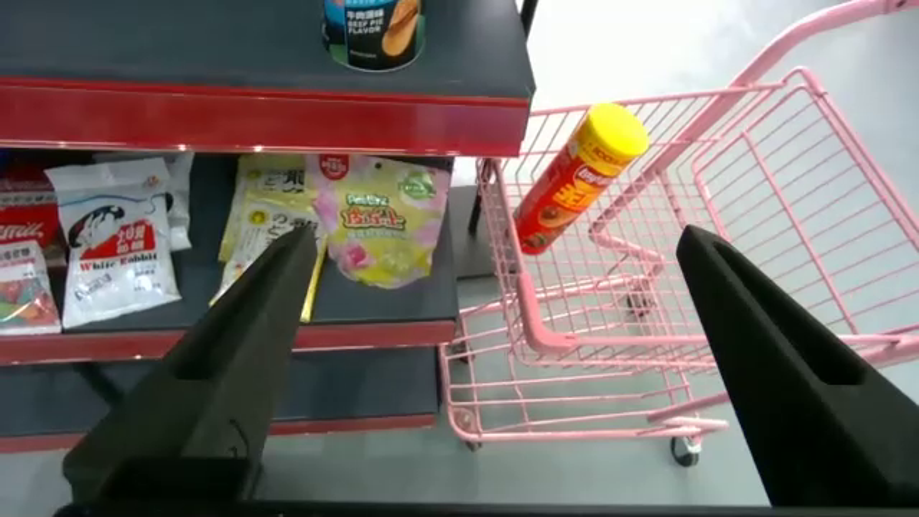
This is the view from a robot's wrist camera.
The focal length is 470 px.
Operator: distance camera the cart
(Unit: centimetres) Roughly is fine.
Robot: 45 centimetres, roughly.
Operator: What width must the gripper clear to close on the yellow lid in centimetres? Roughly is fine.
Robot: About 7 centimetres across.
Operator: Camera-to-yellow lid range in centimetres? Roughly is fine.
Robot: It's 46 centimetres away.
